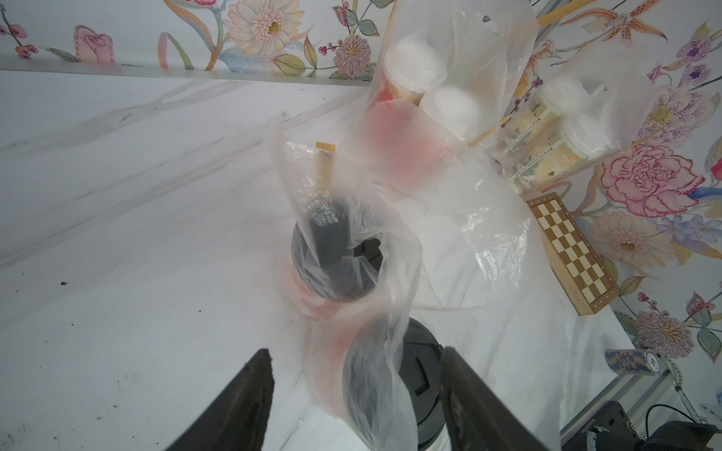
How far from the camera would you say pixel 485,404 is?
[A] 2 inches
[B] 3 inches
[B]
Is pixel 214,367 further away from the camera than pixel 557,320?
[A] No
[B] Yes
[A]
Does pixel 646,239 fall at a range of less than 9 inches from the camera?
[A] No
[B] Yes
[A]
